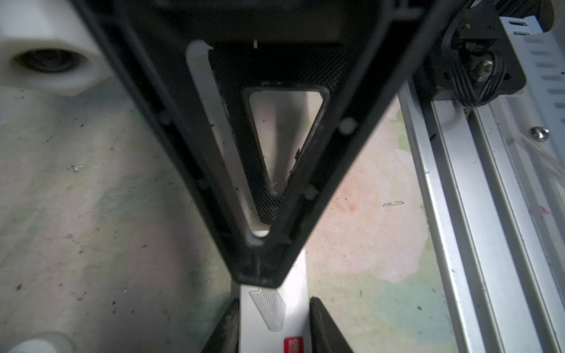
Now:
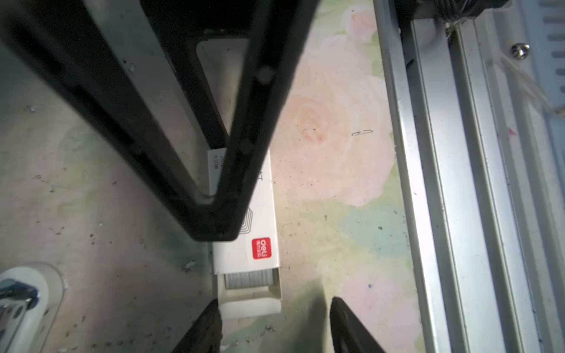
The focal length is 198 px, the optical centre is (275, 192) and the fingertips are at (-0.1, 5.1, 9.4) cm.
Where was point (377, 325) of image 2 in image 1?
out of view
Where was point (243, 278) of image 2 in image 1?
out of view
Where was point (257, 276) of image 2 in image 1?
out of view
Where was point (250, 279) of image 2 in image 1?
out of view
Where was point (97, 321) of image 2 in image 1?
out of view
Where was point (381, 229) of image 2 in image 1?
[421, 309]
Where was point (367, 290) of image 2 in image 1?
out of view
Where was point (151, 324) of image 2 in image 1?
out of view
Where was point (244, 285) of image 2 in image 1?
out of view
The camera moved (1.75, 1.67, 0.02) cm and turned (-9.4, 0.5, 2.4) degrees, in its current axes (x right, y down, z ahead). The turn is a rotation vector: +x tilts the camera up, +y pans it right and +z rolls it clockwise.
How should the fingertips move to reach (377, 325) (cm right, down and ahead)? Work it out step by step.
In image 1: out of view, so can't triangulate
Depth: about 10.5 cm
Right of the camera: about 5.4 cm
Down from the camera: about 6.6 cm
From the fingertips = (right, down, depth) - fingertips = (5.4, 6.6, 10.5) - (-0.1, 5.1, 9.4) = (5.5, 1.5, 1.1) cm
Is that point where the fingertips would close? no
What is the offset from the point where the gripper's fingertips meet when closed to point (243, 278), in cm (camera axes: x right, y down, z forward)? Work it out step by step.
In image 1: out of view, so can't triangulate
Depth: about 9.0 cm
Right of the camera: about -1.4 cm
Down from the camera: about 3.6 cm
From the fingertips = (right, down, depth) - fingertips = (-1.4, 3.6, 9.0) - (-0.1, 5.1, 9.4) = (-1.3, -1.5, -0.4) cm
Is that point where the fingertips would close? maybe
